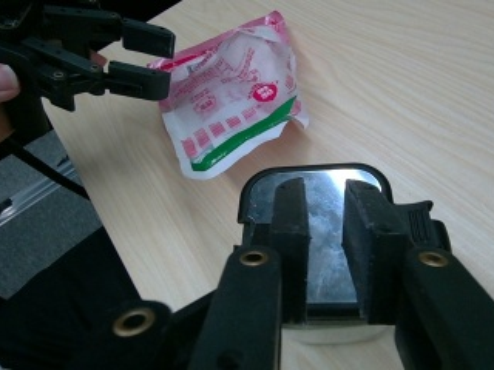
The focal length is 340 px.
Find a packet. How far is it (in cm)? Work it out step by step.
Position in the image: (229, 107)
Opposite edges: (165, 127), (293, 73)
Size in the image = √((293 - 165)² + (127 - 73)²) = 139 px
True size ≈ 11.2 cm
Distance = focal length × true size / size in the image = 340 × 11.2 / 139 = 27.4 cm
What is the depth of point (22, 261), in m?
1.088
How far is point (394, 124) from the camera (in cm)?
28.6
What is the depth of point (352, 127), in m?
0.292
